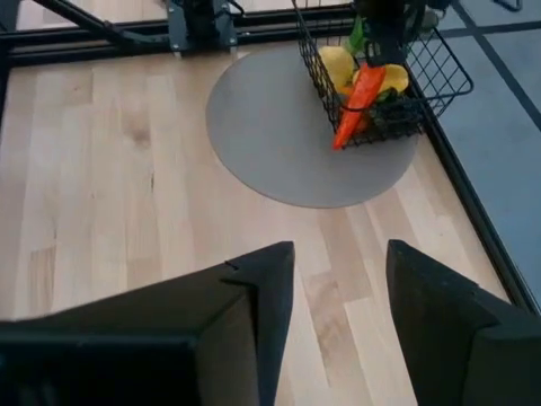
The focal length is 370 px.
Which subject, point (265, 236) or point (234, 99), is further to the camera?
point (234, 99)

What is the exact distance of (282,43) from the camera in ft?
2.468

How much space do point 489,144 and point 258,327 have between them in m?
1.996

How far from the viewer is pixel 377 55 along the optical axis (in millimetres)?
508

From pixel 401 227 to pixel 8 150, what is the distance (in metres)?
0.638

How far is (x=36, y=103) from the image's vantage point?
657 millimetres

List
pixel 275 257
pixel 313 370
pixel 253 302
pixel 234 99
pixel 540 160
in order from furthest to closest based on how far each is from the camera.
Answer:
pixel 540 160
pixel 234 99
pixel 313 370
pixel 275 257
pixel 253 302

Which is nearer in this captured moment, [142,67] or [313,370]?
[313,370]

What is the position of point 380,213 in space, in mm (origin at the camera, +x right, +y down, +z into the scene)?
(174, 17, 567)

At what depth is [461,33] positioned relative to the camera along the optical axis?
213.1 centimetres

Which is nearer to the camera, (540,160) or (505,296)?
(505,296)

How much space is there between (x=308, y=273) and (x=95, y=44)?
1.930 feet

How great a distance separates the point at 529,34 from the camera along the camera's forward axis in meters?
2.150

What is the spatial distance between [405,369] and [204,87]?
22.36 inches

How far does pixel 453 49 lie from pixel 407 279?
240.2cm

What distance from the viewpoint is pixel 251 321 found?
66 millimetres

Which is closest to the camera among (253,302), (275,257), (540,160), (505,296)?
(253,302)

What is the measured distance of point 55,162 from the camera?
597 millimetres

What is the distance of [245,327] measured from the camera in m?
0.062

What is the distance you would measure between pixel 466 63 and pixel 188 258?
210.4 cm

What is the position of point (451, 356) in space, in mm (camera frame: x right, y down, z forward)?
(33, 28, 64)

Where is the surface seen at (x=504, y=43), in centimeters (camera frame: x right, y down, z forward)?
(141.1, -96.2, 209.8)

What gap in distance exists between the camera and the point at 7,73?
0.687 m
